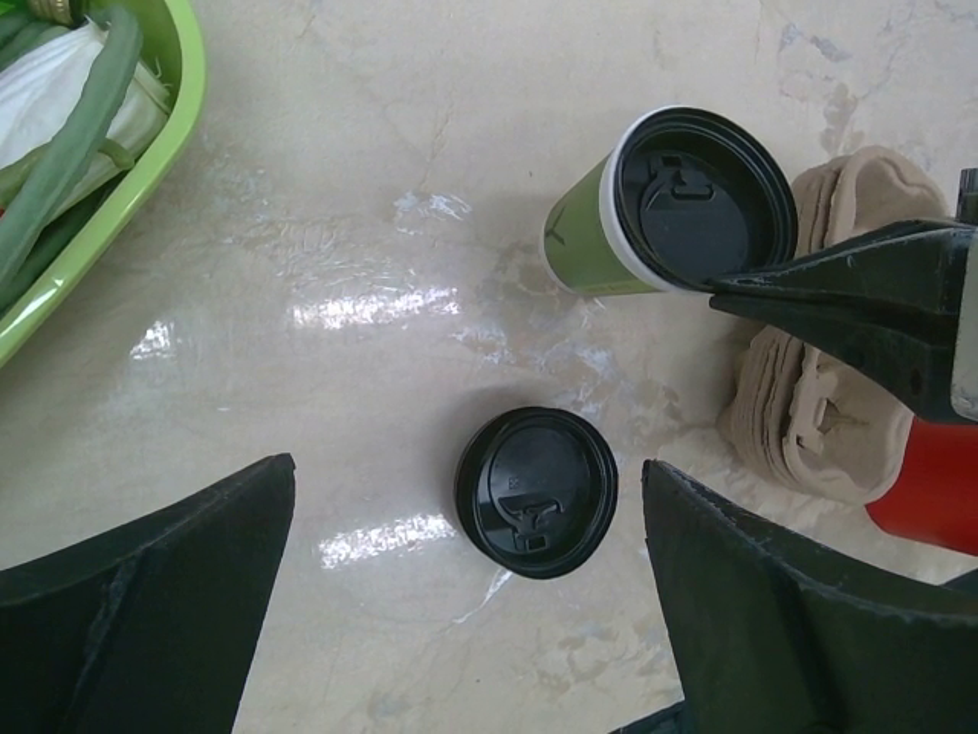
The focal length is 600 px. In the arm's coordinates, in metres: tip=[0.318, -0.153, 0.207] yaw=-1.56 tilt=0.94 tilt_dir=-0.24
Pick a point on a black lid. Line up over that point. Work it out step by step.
Black lid: at (538, 473)
Where the gripper would land: (367, 432)
Gap right in the picture ≈ 0.092 m
Gap up in the picture ≈ -0.022 m
Picture right, in the arm's axes = (cos(yaw), sin(yaw)) = (cos(-1.56), sin(-1.56)) = (0.011, -1.000)
Picture up, in the arm's axes = (-sin(yaw), cos(yaw)) = (1.000, 0.011)
Move = gap right × picture right + gap up × picture up = 0.092 × (0.011, -1.000) + (-0.022) × (1.000, 0.011) = (-0.021, -0.092) m
Goal = tip + move = (0.318, -0.153) + (-0.021, -0.092) = (0.297, -0.245) m
Length of the move = √((-0.021)² + (-0.092)²) = 0.094 m
Lined up before moving (within 0.02 m)? 0.094 ≥ 0.02, so no
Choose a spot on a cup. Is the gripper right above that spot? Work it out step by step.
Cup: at (688, 205)
Where the gripper would land: (367, 432)
Gap right in the picture ≈ 0.132 m
Gap up in the picture ≈ 0.110 m
Picture right, in the arm's axes = (cos(yaw), sin(yaw)) = (cos(-1.56), sin(-1.56)) = (0.011, -1.000)
Picture up, in the arm's axes = (-sin(yaw), cos(yaw)) = (1.000, 0.011)
Move = gap right × picture right + gap up × picture up = 0.132 × (0.011, -1.000) + 0.110 × (1.000, 0.011) = (0.111, -0.131) m
Goal = tip + move = (0.318, -0.153) + (0.111, -0.131) = (0.429, -0.284) m
Length of the move = √(0.111² + (-0.131)²) = 0.172 m
Lined up (within 0.02 m)? 0.172 ≥ 0.02, so no
